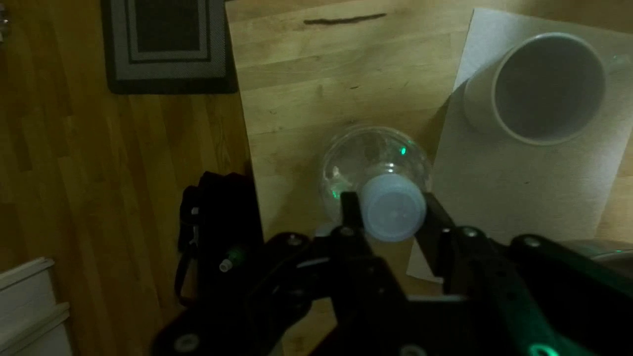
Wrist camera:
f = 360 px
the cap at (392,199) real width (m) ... 0.026
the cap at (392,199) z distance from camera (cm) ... 14.6
